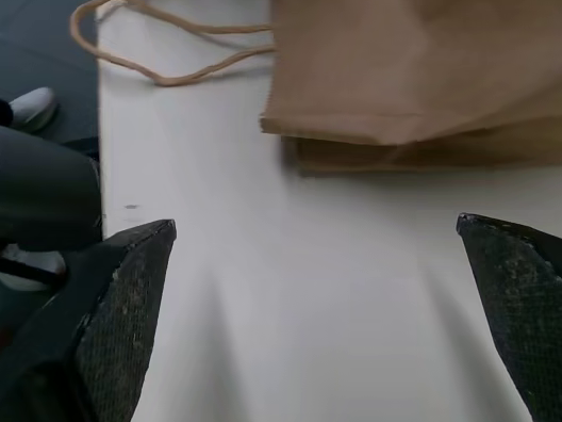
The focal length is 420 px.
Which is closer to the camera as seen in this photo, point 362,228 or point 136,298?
point 136,298

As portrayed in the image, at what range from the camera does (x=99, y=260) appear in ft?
0.244

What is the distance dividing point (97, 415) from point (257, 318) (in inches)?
3.16

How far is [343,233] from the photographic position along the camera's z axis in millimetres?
154

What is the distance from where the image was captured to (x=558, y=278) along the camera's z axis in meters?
0.070

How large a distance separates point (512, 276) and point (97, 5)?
0.228 meters

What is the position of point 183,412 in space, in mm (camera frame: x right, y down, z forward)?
(-29, 60, 126)

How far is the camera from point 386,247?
15.2 centimetres

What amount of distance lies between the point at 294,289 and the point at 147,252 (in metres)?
0.070

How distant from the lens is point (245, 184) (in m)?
0.164

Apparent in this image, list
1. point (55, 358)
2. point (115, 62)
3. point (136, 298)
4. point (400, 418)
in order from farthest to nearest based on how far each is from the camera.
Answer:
point (115, 62)
point (400, 418)
point (136, 298)
point (55, 358)

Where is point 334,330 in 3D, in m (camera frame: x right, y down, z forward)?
(0.018, 0.039, 0.139)

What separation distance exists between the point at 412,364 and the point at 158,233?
9.1 centimetres

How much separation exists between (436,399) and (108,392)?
101mm

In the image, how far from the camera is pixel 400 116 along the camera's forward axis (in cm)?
13.7

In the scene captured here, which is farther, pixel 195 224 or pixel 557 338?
pixel 195 224

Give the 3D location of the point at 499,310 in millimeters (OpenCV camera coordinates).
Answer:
(45, 20, 87)

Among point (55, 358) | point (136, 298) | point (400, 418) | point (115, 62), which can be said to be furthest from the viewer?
point (115, 62)

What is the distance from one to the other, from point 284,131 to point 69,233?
0.324m

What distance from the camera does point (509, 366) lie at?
83 mm

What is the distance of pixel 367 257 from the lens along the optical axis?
0.493 ft

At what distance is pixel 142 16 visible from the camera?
20.6 centimetres

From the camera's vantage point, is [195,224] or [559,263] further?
[195,224]
